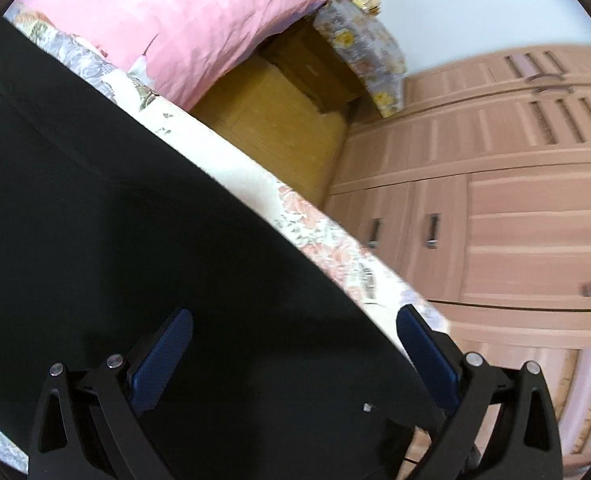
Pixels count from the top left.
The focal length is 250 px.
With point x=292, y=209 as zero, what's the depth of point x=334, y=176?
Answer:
Around 909 millimetres deeper.
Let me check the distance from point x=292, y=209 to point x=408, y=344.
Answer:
Somewhere around 118 millimetres.
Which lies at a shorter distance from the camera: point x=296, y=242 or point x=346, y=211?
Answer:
The nearer one is point x=296, y=242.
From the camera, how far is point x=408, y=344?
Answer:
It's about 93 millimetres away.
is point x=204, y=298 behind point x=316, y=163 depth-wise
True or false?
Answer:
false
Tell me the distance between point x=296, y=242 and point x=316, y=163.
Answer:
Around 977 millimetres, point to point.
